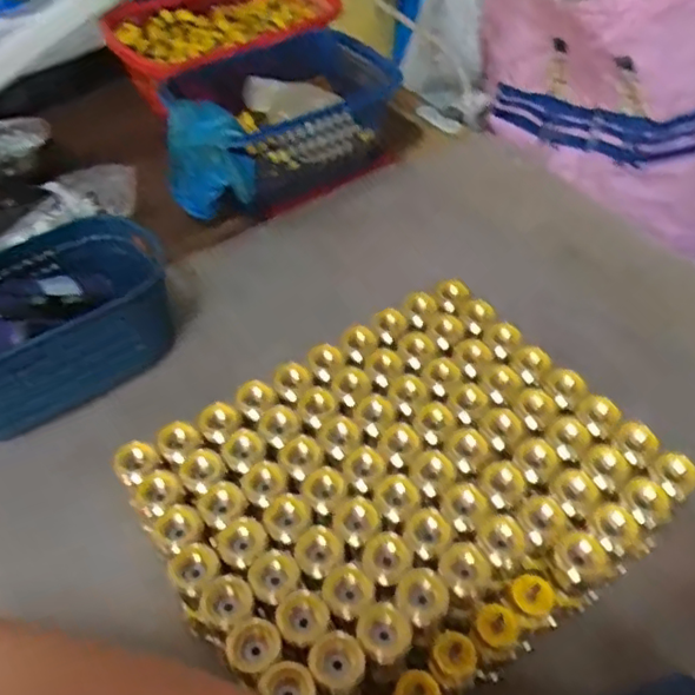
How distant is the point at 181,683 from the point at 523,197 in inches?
27.45

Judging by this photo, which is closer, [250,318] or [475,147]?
[250,318]

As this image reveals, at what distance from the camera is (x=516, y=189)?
0.835 meters

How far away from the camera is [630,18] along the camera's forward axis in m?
0.669

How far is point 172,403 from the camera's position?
25.52 inches

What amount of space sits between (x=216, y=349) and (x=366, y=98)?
1.102 ft

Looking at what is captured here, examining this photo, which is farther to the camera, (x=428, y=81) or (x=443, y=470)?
(x=428, y=81)

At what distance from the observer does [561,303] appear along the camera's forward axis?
2.137 ft

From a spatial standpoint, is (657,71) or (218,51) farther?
(218,51)

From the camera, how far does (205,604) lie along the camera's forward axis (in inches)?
16.76

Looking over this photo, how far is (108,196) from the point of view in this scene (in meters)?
0.813

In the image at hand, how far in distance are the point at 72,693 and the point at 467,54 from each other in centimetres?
107.1

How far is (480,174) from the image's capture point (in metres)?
0.798

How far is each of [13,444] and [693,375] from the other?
642 millimetres

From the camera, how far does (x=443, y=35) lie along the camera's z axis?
1.083 metres

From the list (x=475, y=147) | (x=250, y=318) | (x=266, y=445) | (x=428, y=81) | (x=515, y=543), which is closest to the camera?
(x=515, y=543)

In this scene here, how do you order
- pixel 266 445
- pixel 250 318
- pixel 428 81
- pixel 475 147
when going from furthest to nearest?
1. pixel 428 81
2. pixel 475 147
3. pixel 250 318
4. pixel 266 445

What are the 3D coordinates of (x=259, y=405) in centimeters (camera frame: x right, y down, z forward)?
(-6.6, 4.4, 52.8)

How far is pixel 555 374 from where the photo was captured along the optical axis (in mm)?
531

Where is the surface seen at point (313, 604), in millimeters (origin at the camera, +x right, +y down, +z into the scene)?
(-20, 153, 416)

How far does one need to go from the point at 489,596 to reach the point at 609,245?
33.9 cm

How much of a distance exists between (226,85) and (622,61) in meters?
0.472

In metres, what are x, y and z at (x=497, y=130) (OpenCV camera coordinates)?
(0.202, -0.292, 0.940)
